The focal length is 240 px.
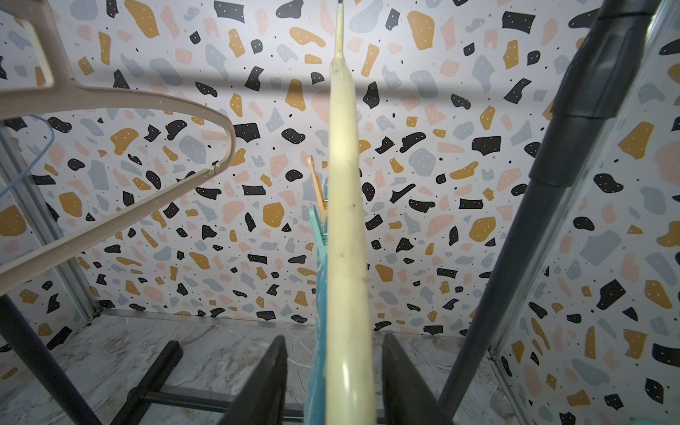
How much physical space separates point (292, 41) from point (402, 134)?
258mm

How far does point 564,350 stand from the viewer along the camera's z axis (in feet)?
1.530

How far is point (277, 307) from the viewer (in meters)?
0.702

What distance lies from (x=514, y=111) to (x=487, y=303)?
1.243 feet

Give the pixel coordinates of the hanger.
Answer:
(344,183)

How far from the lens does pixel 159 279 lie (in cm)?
68.2

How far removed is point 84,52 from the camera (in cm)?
45.1

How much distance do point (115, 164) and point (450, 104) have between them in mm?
728

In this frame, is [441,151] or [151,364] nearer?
[441,151]

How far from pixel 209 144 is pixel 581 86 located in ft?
1.848

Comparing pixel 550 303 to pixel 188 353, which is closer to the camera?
pixel 550 303

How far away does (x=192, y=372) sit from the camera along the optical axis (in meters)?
0.577

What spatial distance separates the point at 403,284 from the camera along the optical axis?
2.009 feet

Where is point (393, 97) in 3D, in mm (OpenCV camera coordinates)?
(109, -197, 443)

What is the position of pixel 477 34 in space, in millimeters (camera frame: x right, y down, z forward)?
(241, -278, 401)

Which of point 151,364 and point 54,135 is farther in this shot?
point 151,364

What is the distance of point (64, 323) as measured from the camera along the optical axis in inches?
26.17

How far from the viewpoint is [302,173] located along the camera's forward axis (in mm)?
527
